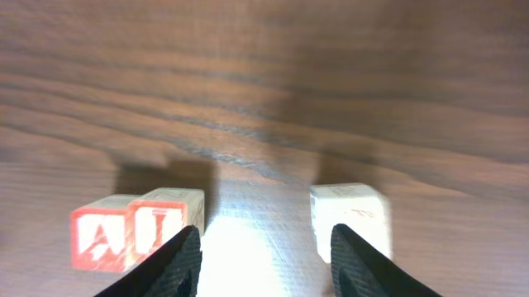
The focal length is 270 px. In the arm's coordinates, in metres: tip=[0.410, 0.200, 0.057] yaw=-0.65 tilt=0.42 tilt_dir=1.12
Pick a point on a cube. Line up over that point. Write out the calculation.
Cube: at (97, 230)
Where the gripper would land: (271, 204)
Error right in the image: about -0.086 m
Error up in the image: about -0.009 m
Image right, in the arm's axes = (cos(yaw), sin(yaw)) = (cos(-0.65), sin(-0.65)) = (0.796, -0.605)
Image up, in the arm's axes = (-sin(yaw), cos(yaw)) = (0.605, 0.796)
Move = error right * image right + error up * image up = -0.086 * (0.796, -0.605) + (-0.009) * (0.605, 0.796) = (-0.074, 0.045) m
Goal = tip + move = (0.410, 0.200) + (-0.074, 0.045) = (0.336, 0.245) m
Length of the move = sqrt((-0.074)^2 + 0.045^2) = 0.087 m
Lined up before moving (within 0.02 m)? 0.087 >= 0.02, so no
